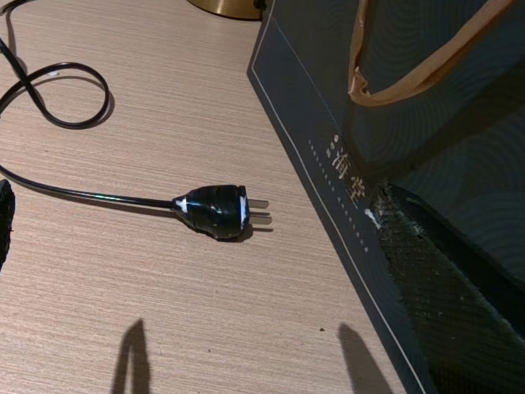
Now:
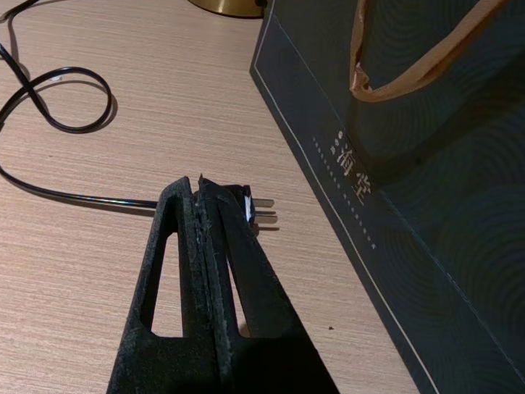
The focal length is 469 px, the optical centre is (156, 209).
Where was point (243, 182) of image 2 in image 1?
[239, 182]
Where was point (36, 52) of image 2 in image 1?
[34, 46]
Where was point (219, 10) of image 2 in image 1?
[218, 11]
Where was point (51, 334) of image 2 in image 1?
[44, 329]
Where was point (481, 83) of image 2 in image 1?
[477, 91]
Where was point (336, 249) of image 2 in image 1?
[328, 251]
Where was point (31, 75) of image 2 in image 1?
[28, 69]
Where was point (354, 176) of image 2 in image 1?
[349, 179]
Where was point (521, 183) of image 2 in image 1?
[514, 190]
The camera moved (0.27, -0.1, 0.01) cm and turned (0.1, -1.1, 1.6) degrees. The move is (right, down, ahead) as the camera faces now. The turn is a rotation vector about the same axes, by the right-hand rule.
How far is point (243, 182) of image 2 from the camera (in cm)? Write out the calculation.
Match in image 1: (239, 182)
Lens distortion: small
Corrected for the turn = (239, 182) rotated by (-0.1, 1.1, -1.6) degrees = (248, 180)
Parallax in x = 248 − 243 = 5 px, too small to triangulate
Depth ≈ 32.0 cm
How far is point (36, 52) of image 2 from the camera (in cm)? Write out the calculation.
Match in image 1: (34, 46)
Lens distortion: small
Corrected for the turn = (34, 46) rotated by (-0.1, 1.1, -1.6) degrees = (39, 51)
Parallax in x = 39 − 36 = 3 px, too small to triangulate
Depth ≈ 39.6 cm
